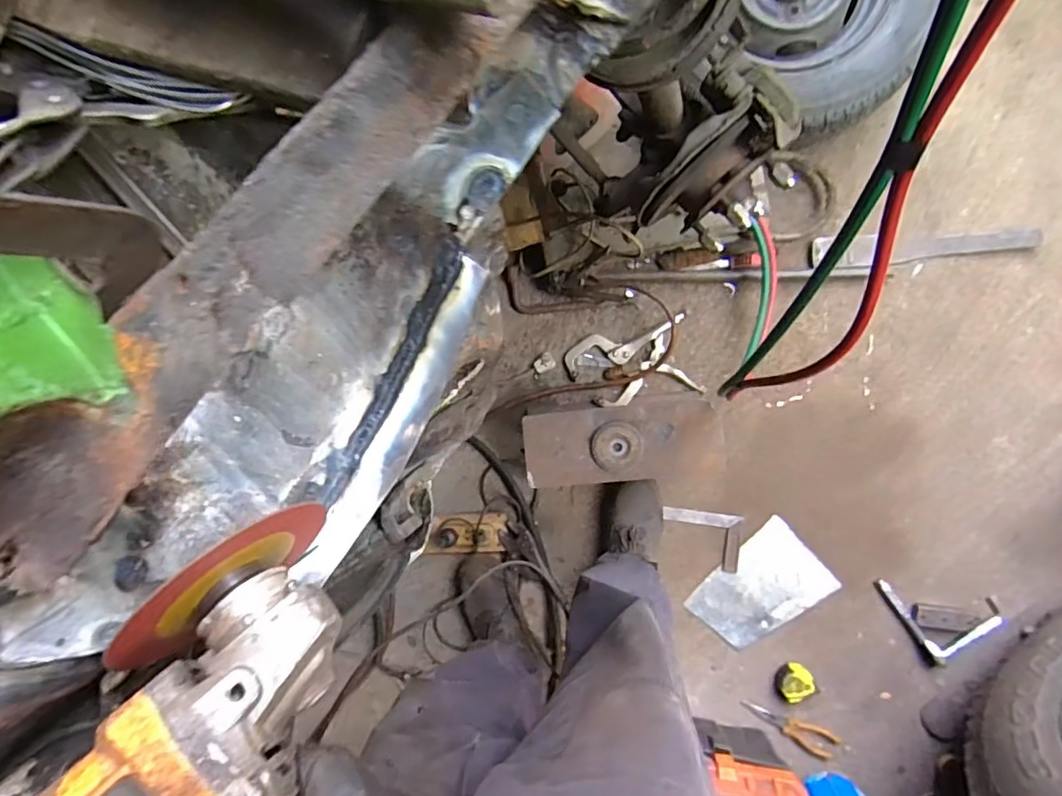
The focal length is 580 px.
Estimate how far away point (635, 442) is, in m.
0.936
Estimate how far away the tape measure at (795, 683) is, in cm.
117.5
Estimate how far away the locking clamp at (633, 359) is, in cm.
117.6
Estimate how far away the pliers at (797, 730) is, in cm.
119.5
